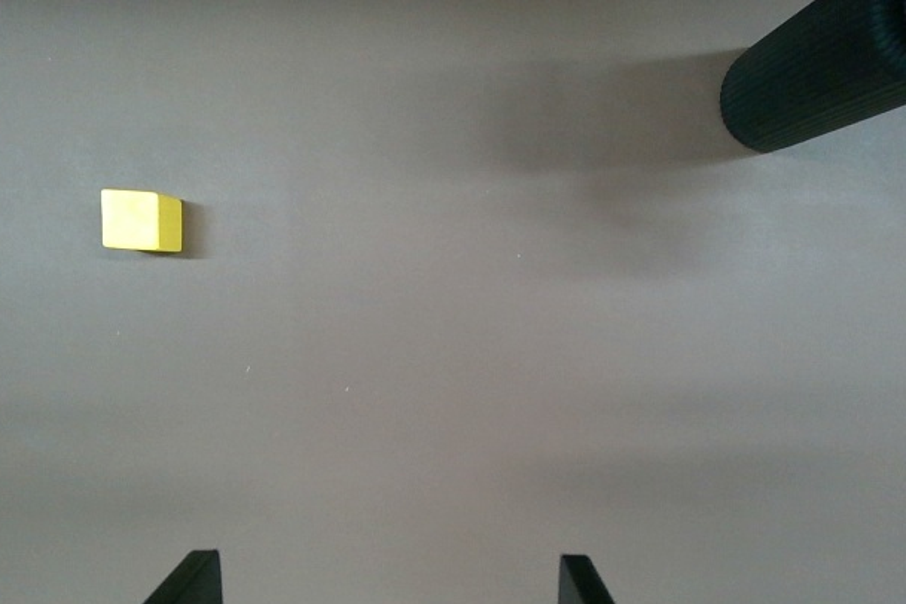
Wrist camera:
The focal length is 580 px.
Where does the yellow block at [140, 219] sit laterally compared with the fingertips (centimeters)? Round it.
Left by 24 centimeters.
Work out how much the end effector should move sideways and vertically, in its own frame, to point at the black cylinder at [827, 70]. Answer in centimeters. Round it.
Right by 27 centimeters / up by 22 centimeters.
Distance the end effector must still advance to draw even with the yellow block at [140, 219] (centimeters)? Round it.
35 centimeters.
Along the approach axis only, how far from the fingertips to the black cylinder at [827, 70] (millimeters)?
226 millimeters.
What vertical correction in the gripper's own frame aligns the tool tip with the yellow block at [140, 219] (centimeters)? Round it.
Up by 14 centimeters.
